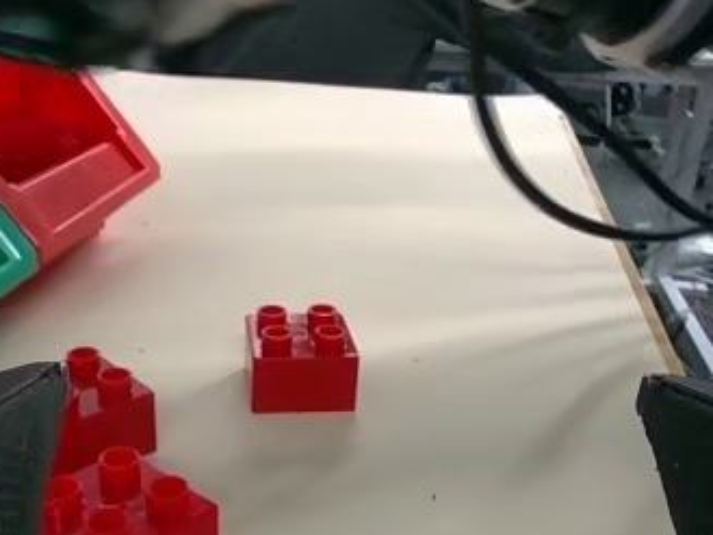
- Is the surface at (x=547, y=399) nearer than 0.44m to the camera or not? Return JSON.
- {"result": true}
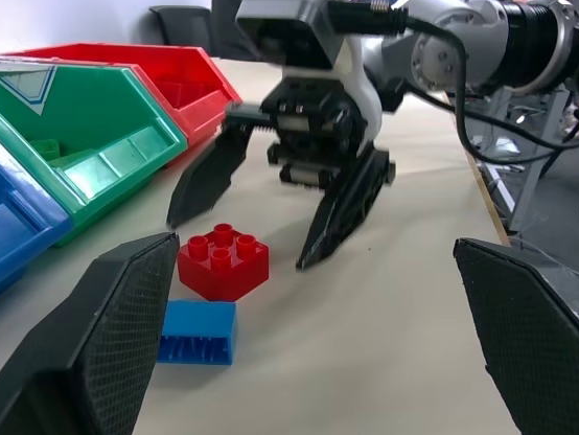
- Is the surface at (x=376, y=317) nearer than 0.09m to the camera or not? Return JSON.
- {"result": false}
